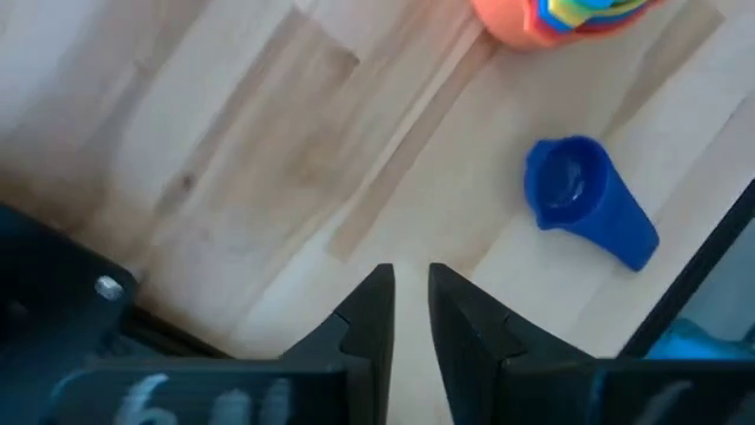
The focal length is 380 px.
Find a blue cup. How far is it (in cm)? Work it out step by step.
Location: (580, 200)
Opposite edges: (552, 228), (623, 183)
Size in the image = sqrt((623 - 552)^2 + (228 - 183)^2) = 84 px
Real size ≈ 5.3 cm
Distance from the camera = focal length * real size / size in the image = 380 * 5.3 / 84 = 24.0 cm
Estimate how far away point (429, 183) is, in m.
0.23
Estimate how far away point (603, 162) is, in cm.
22.5
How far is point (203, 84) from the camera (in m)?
0.20
